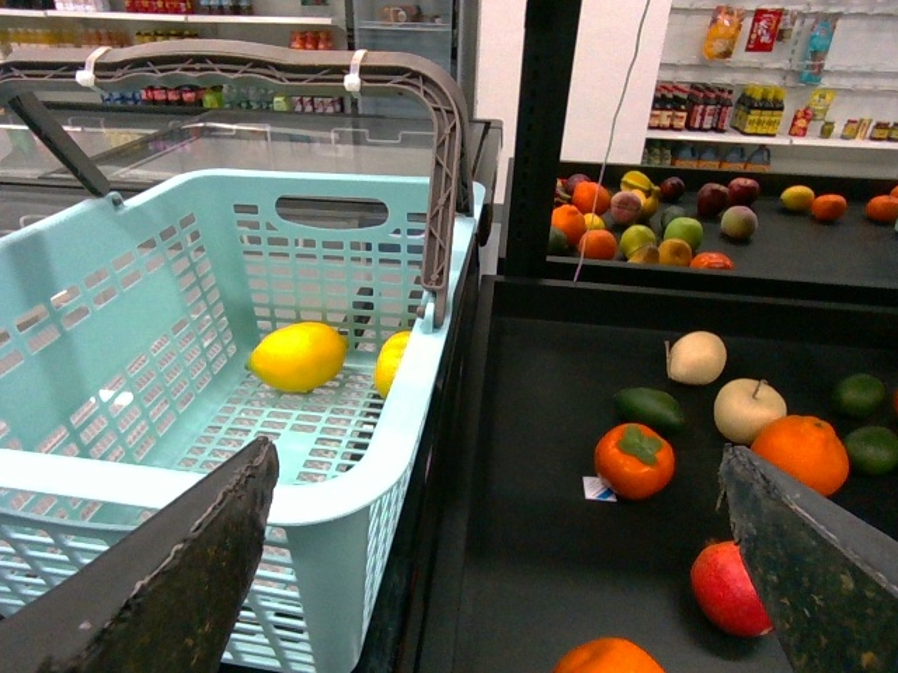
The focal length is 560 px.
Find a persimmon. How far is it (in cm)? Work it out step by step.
Location: (633, 461)
Edge pixels: (609, 486), (659, 436)
Size in pixels = √((659 - 609)² + (486 - 436)²) = 71 px
Actual size ≈ 8.1 cm
Distance = focal length × actual size / size in pixels = 560 × 8.1 / 71 = 63.9 cm
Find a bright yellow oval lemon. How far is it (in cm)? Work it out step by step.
Location: (298, 356)
Edge pixels: (274, 387), (326, 325)
Size in pixels = √((326 - 274)² + (387 - 325)²) = 81 px
Actual size ≈ 7.3 cm
Distance = focal length × actual size / size in pixels = 560 × 7.3 / 81 = 50.5 cm
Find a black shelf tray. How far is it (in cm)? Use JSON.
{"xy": [535, 560], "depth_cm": 56.6}
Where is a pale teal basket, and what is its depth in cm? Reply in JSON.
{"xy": [86, 476], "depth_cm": 18.7}
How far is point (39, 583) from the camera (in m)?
0.279
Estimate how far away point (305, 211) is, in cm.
52.0
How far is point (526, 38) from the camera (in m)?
0.785
